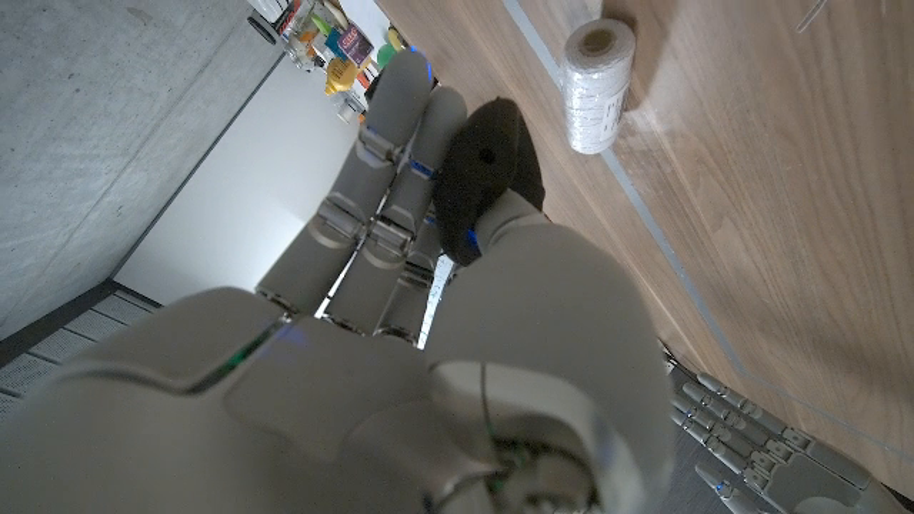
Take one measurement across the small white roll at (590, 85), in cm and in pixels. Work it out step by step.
True size ≈ 5.0 cm
Endpoints: (561, 81), (626, 90)
Apparent size = √((626 - 561)² + (90 - 81)²) = 66 px
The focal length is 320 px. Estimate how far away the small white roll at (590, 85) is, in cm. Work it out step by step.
Depth = focal length · true size / apparent size = 320 · 5.0 / 66 = 24.2 cm
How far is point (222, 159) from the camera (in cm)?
188.5
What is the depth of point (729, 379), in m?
0.698
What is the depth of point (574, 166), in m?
0.446
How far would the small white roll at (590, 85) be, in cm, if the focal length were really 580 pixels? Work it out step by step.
Depth = focal length · true size / apparent size = 580 · 5.0 / 66 = 43.9 cm
